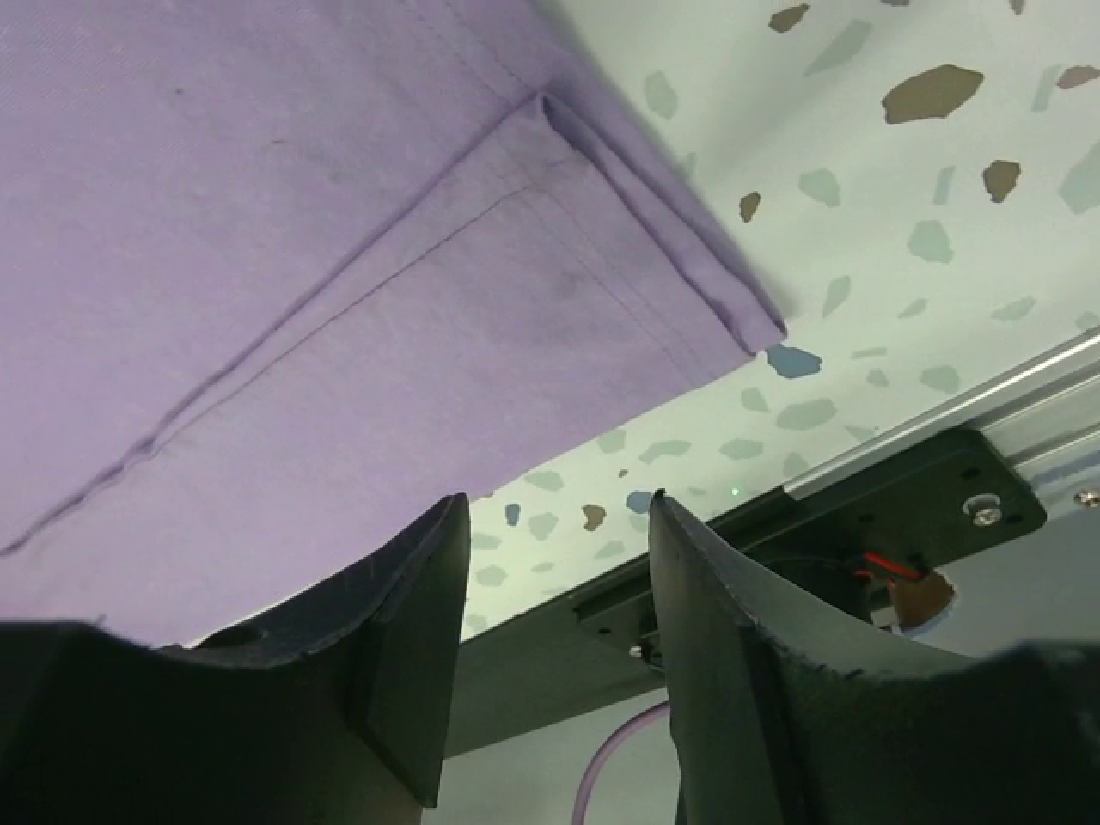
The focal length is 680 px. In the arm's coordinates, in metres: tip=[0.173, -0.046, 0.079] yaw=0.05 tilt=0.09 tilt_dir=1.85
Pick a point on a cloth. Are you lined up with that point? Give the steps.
Cloth: at (334, 275)
Going straight down, the gripper lands at: (564, 302)
Error right in the image ≈ -0.067 m
Error up in the image ≈ 0.008 m
Image right, in the arm's axes = (cos(yaw), sin(yaw)) = (cos(0.05), sin(0.05)) = (0.999, 0.050)
Image up, in the arm's axes = (-sin(yaw), cos(yaw)) = (-0.050, 0.999)
Move = error right × image right + error up × image up = -0.067 × (0.999, 0.050) + 0.008 × (-0.050, 0.999) = (-0.067, 0.005) m
New position = tip + move = (0.173, -0.046) + (-0.067, 0.005) = (0.106, -0.041) m
Length of the move = √((-0.067)² + 0.005²) = 0.067 m
Lined up (within 0.02 m)? 0.067 ≥ 0.02, so no
